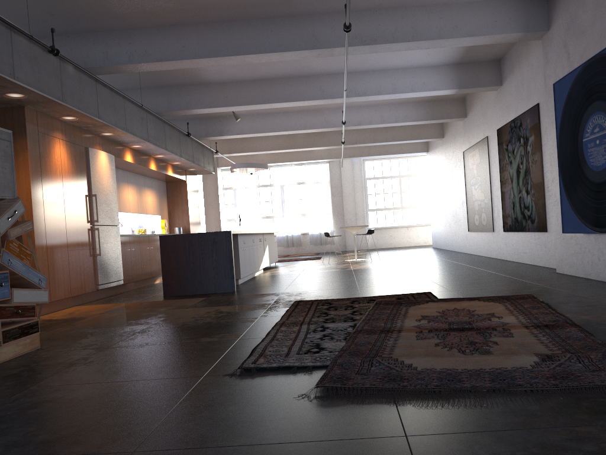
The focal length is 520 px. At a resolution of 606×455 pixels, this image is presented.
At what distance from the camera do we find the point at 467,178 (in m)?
13.5

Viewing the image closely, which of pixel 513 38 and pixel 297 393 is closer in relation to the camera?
pixel 297 393

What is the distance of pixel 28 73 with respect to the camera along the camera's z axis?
19.7 feet

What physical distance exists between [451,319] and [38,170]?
569 cm

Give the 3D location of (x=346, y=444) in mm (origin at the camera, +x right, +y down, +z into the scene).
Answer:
(83, 800, 2047)

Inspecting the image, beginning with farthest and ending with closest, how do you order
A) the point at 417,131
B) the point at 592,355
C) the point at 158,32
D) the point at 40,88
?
the point at 417,131
the point at 158,32
the point at 40,88
the point at 592,355

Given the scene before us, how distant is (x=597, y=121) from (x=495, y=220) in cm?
525

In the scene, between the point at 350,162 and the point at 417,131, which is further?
the point at 350,162

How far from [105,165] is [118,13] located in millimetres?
2659

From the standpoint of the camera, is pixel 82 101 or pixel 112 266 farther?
pixel 112 266

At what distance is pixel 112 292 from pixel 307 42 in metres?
5.28

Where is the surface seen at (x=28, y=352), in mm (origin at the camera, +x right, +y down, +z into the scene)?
(-2480, 949, 4374)

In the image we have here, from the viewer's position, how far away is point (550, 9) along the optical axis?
738 cm

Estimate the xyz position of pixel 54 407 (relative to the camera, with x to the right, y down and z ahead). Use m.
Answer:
(-1.45, 0.90, 2.80)

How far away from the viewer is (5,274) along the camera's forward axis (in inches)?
165

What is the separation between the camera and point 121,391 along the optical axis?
3003mm

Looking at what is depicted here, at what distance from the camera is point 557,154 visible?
7471 mm

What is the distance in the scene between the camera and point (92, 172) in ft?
27.5

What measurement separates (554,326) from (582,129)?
3.84m

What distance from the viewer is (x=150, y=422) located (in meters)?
2.45

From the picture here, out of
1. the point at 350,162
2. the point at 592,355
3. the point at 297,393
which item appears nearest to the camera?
the point at 297,393

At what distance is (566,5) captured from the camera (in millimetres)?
6883

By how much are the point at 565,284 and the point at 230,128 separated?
9480 mm
